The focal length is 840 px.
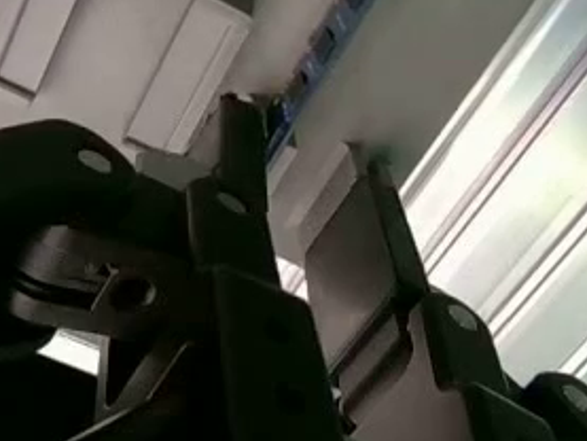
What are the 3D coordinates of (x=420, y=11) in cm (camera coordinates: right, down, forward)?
(3.7, -6.2, 25.4)

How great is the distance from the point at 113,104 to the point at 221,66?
1.54 inches

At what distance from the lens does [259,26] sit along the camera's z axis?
0.831 feet

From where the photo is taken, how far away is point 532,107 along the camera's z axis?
0.917 feet

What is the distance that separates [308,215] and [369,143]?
0.031 meters

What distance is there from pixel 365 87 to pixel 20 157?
175 millimetres

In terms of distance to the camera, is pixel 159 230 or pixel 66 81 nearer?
pixel 159 230

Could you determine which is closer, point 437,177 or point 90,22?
point 90,22

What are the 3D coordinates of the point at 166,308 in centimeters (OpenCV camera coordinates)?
(-1.7, 1.1, 10.8)

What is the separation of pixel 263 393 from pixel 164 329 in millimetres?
27

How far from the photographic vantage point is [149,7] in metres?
0.248

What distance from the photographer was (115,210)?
0.362 ft

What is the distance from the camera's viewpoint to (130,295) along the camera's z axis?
110 millimetres

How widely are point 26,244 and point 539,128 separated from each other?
21.7 cm

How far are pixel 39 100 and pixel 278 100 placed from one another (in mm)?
75

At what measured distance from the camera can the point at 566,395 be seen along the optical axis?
0.411 feet

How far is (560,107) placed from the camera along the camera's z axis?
28.0 centimetres

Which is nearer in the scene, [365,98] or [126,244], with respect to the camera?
[126,244]

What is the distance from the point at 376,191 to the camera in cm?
15.9

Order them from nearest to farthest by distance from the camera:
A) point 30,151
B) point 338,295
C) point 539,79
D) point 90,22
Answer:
point 30,151, point 338,295, point 90,22, point 539,79

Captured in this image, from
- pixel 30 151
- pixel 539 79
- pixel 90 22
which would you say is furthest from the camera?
pixel 539 79

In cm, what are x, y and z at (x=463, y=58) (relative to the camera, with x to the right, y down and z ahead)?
(5.2, -5.0, 26.3)

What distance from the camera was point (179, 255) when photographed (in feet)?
0.371
